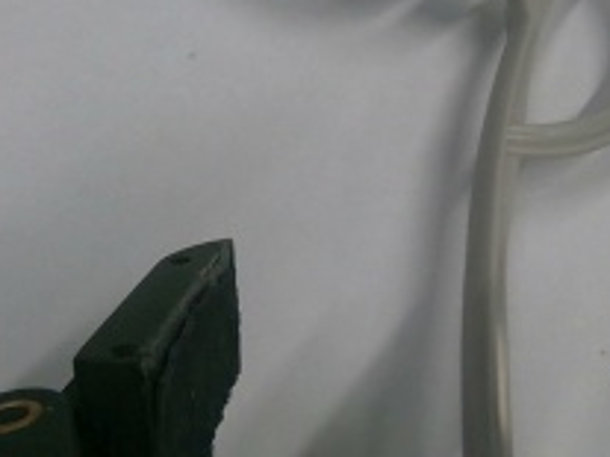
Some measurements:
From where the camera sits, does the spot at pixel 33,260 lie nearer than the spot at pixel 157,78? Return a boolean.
True
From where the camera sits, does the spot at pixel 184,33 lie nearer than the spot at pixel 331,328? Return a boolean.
False
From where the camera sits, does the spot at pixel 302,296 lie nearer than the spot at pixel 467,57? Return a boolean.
True
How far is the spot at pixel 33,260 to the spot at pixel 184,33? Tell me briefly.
It comes to 0.074 m.
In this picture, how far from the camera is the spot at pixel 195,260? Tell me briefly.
0.093 m.
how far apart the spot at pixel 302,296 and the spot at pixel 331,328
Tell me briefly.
approx 0.010 m
